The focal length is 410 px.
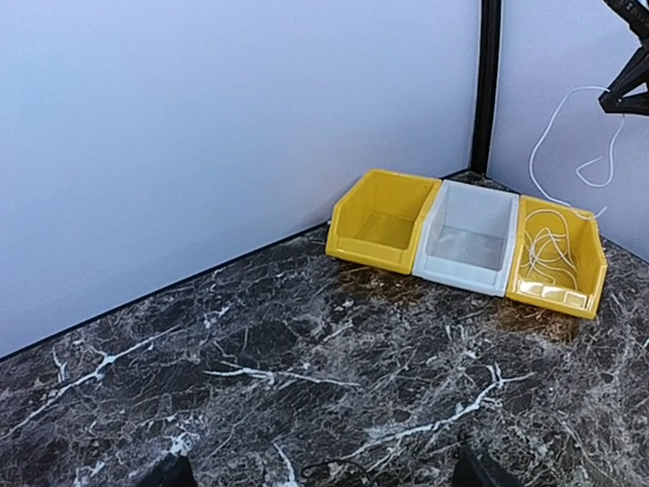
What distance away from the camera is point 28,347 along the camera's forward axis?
461mm

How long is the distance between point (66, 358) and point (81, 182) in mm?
226

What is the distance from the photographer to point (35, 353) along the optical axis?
444mm

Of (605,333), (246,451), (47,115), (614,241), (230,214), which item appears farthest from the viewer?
(614,241)

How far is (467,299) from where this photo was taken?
50.2 cm

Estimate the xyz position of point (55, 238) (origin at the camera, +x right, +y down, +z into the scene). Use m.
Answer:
(-0.345, -0.010, 0.449)

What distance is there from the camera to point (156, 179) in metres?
0.50

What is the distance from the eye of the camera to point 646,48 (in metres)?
0.29

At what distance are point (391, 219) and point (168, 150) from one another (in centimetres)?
36.1

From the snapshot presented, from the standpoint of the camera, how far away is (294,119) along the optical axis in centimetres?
58.3

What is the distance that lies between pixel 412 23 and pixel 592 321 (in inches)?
21.31

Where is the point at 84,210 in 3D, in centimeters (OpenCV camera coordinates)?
(-30.5, -4.4, 45.9)

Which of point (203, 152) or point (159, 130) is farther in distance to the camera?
point (203, 152)

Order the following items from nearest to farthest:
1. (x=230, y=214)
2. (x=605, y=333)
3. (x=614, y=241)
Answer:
1. (x=605, y=333)
2. (x=230, y=214)
3. (x=614, y=241)

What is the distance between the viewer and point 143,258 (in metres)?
0.54

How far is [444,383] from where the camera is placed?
396 mm

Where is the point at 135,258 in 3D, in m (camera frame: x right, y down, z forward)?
(-0.264, 0.019, 0.531)

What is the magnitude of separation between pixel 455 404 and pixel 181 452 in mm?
273

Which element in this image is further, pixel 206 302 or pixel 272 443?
pixel 206 302

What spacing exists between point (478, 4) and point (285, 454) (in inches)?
32.57

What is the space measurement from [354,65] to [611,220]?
1.777ft

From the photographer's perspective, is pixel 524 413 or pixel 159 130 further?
pixel 159 130

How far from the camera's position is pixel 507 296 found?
1.633 feet
